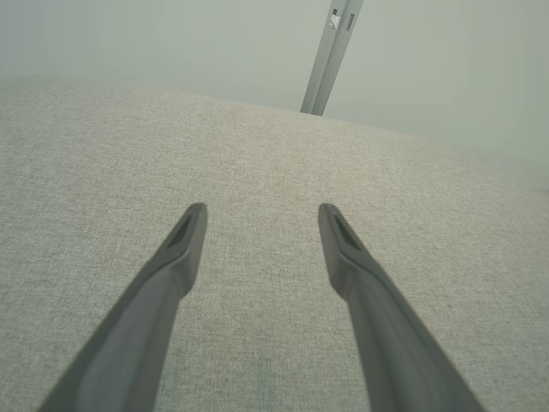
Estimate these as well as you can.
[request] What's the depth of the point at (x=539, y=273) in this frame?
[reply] 25.3 cm
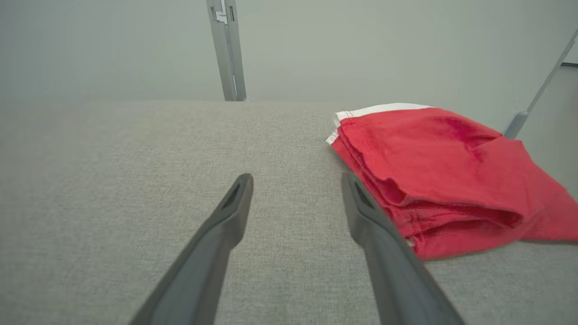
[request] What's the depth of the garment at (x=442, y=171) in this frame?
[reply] 19.0 cm
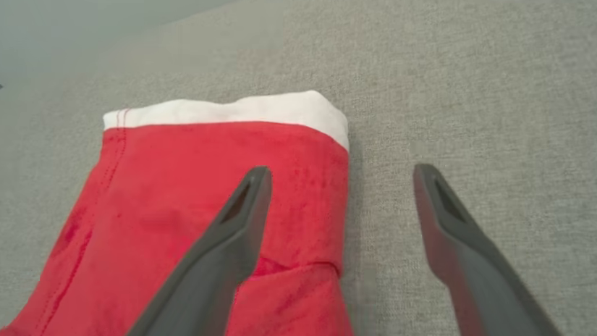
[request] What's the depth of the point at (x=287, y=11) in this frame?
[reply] 29.2 cm
